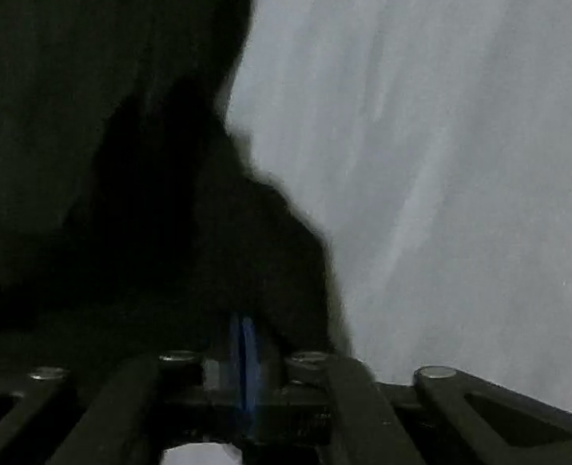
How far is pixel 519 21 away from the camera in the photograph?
15.9cm

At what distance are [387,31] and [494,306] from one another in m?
0.098

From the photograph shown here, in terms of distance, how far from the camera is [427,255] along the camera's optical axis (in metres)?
0.154

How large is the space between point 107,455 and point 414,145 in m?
0.127

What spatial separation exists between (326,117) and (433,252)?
0.061m

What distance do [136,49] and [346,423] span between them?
0.208 meters

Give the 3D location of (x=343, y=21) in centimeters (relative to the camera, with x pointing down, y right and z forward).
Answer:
(-7.4, 2.1, 19.9)

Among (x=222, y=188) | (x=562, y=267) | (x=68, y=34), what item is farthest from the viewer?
(x=68, y=34)

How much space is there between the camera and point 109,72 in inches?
9.71

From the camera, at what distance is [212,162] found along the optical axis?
0.206 metres

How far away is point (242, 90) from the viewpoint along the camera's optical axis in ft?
0.708

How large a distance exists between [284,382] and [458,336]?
0.191 ft

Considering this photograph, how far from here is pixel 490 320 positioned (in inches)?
5.46

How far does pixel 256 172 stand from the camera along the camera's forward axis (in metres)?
0.198

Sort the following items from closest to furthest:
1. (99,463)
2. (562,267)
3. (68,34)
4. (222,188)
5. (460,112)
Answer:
1. (99,463)
2. (562,267)
3. (460,112)
4. (222,188)
5. (68,34)

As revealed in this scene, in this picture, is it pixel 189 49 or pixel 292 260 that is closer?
pixel 292 260

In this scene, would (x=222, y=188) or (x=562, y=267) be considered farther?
(x=222, y=188)

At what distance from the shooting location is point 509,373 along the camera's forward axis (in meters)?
0.132

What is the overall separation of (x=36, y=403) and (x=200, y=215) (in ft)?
0.402

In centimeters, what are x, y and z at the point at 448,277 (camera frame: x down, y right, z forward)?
(1.2, 4.2, 14.9)

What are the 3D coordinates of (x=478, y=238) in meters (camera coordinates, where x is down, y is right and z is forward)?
(0.002, 0.049, 0.147)

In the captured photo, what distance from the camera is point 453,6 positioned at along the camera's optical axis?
0.572ft

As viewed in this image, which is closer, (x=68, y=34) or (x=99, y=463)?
(x=99, y=463)
